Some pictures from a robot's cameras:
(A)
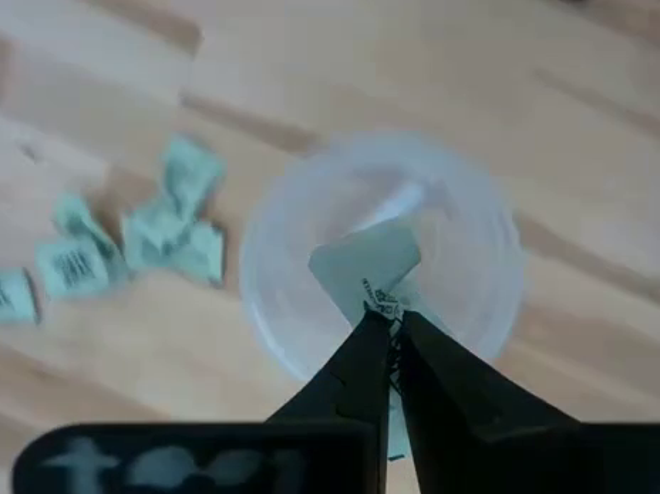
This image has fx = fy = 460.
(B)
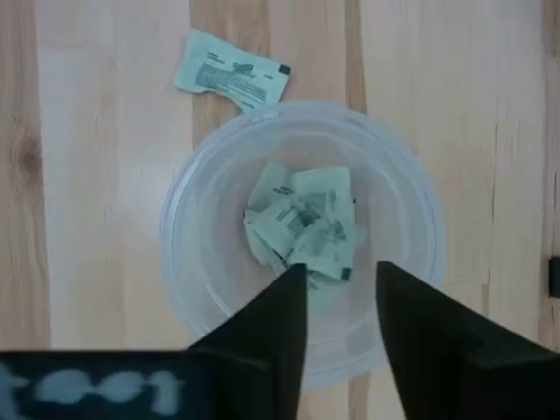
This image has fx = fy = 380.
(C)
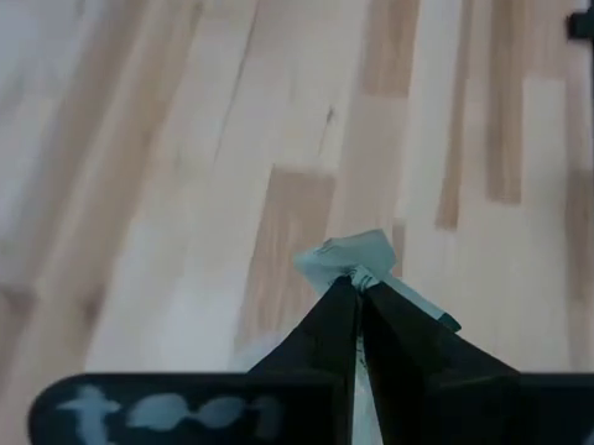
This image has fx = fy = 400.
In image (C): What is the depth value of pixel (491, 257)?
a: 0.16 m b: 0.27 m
b
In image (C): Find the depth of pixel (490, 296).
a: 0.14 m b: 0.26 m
b
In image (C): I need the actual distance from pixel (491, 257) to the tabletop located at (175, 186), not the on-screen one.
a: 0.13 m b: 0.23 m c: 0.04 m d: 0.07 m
b
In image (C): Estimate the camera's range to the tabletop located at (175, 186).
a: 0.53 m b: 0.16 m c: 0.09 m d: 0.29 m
d
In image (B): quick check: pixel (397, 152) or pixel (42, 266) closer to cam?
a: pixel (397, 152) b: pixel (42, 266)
a
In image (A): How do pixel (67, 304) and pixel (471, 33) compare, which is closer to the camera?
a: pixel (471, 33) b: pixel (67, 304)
a
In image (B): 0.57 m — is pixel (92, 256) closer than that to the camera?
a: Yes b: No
a
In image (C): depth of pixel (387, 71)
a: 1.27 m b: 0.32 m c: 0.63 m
b
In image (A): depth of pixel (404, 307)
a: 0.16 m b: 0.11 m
b
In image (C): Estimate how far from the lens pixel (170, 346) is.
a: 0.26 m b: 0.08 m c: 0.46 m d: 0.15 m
a
